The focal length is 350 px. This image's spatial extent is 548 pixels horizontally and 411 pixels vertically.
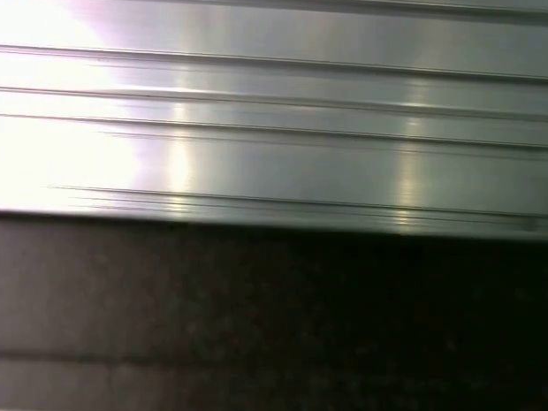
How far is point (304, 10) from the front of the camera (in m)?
0.198

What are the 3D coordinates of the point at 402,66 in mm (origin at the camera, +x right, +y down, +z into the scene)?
(72, -78, 197)

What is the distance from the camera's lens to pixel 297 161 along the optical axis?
0.194 metres

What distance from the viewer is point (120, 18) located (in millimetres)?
198

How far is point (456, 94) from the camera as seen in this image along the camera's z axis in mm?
196

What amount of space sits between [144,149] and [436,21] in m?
0.179

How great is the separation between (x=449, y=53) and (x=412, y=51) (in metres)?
0.021

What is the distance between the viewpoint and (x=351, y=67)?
0.197 meters

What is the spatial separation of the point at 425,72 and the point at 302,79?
0.069 metres

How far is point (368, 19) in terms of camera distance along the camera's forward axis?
19.8 cm

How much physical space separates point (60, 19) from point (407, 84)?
0.658 ft

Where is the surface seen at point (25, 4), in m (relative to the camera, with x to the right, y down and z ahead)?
(-0.142, -0.115, 0.199)

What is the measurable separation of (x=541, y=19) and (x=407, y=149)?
0.349 ft

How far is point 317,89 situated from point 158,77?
90mm

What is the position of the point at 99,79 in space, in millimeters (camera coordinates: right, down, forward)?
(-99, -71, 198)

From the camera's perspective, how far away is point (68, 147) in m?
0.196

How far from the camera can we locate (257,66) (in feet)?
0.649

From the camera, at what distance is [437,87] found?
0.196 meters
